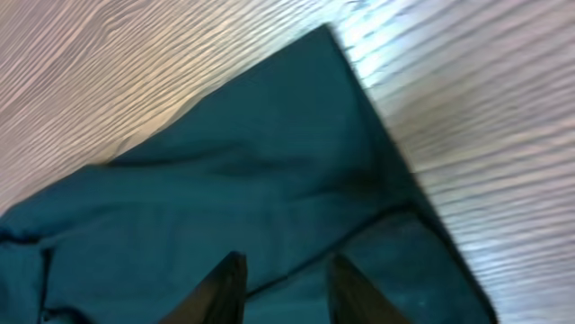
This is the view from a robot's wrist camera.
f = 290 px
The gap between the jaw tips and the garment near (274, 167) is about 14.1 centimeters.
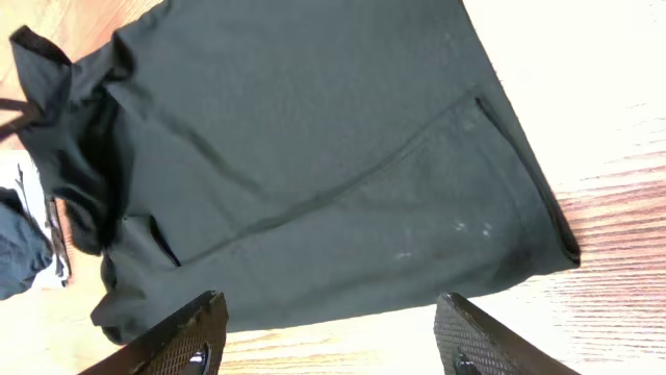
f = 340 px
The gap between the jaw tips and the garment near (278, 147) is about 22.5 centimeters.
